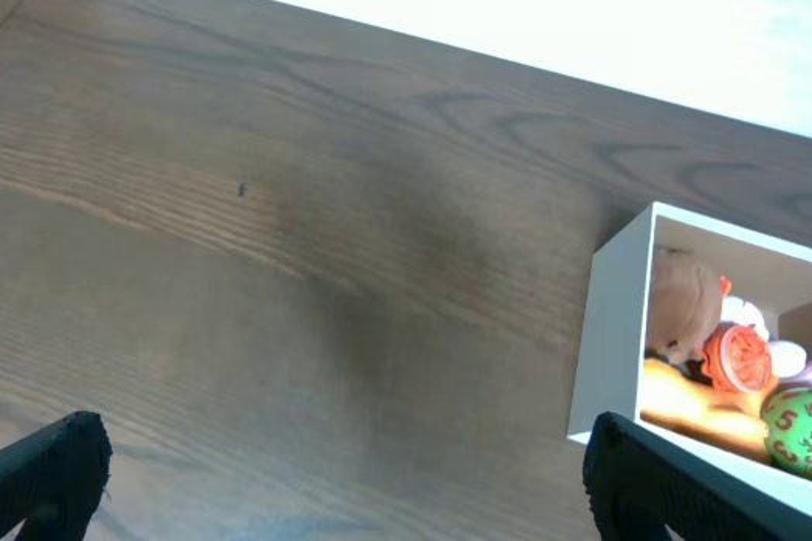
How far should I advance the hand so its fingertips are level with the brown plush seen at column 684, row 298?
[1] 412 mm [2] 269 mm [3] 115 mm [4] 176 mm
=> 2
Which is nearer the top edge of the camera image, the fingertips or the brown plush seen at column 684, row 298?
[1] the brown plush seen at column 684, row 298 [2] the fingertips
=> 1
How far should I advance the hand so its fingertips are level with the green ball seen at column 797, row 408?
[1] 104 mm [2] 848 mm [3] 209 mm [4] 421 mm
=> 3
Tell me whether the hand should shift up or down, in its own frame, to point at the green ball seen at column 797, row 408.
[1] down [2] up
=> 1
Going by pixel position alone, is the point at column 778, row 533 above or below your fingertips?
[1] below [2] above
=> 1
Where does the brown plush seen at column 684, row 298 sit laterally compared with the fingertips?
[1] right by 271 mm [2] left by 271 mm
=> 1
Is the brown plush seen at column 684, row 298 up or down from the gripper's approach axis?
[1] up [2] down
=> 2
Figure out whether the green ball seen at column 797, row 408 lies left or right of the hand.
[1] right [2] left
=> 1
